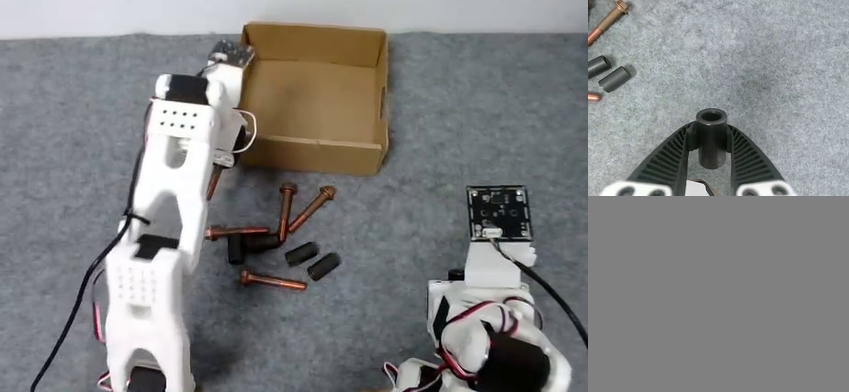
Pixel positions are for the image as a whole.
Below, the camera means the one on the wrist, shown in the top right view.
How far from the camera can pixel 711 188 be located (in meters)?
0.25

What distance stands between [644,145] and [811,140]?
0.24 m

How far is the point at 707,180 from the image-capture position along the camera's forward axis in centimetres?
24.8

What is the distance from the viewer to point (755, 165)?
0.297 ft

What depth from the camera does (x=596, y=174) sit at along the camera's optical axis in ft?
0.75

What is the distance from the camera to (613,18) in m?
0.24

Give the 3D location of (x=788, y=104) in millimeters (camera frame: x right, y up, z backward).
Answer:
(99, -9, -278)

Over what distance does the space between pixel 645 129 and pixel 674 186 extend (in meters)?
0.18

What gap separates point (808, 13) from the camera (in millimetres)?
298

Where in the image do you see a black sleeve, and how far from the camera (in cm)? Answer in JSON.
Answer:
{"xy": [711, 136], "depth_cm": 11.8}

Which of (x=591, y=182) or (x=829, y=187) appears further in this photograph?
(x=829, y=187)

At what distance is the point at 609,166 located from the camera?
23.2 centimetres

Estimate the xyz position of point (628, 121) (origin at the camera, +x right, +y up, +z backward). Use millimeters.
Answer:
(-122, -31, -240)

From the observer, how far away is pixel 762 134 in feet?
0.88

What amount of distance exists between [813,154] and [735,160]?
0.750ft

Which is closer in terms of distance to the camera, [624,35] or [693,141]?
[693,141]

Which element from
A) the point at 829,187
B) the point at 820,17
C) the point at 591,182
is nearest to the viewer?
the point at 591,182

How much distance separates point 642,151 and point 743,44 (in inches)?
8.05
